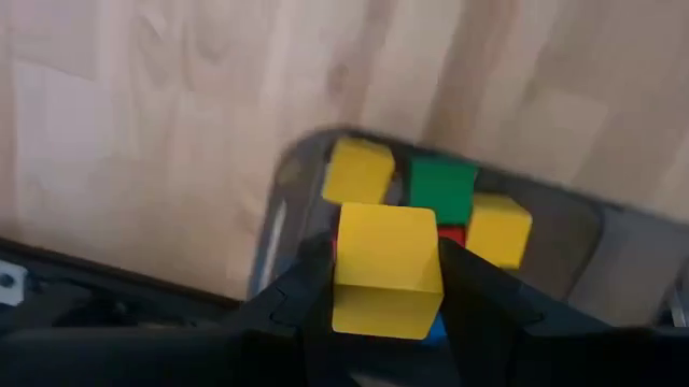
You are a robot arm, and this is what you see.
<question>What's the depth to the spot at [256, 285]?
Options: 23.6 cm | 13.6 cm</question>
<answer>23.6 cm</answer>
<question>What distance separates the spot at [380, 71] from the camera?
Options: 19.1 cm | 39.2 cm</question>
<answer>19.1 cm</answer>
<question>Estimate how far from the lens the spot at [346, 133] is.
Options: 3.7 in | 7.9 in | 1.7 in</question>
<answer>7.9 in</answer>
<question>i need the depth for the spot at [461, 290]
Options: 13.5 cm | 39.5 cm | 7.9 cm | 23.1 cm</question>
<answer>7.9 cm</answer>
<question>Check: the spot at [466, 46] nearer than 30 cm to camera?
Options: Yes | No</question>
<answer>Yes</answer>
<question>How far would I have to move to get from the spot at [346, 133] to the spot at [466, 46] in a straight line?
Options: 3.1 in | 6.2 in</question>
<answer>3.1 in</answer>
